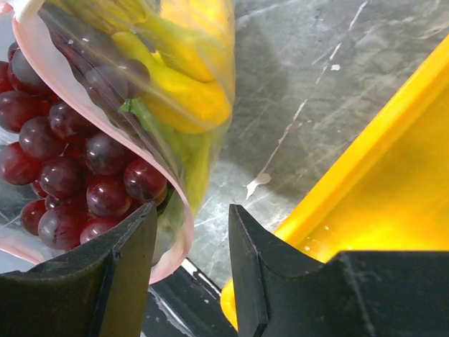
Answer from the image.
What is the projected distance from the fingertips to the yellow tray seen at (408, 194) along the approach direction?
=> Around 6.7 cm forward.
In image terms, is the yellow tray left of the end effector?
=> no
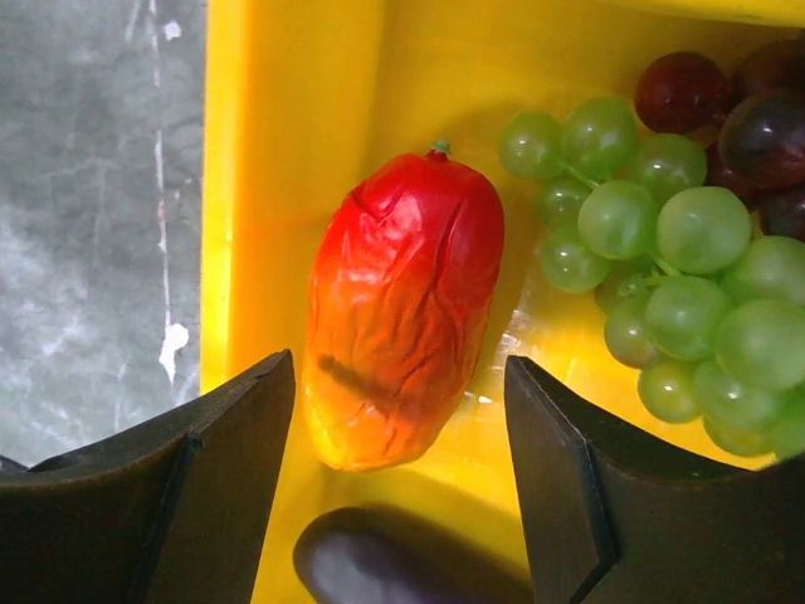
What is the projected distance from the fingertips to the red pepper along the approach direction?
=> Around 1.0 cm forward.
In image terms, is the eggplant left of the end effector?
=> yes
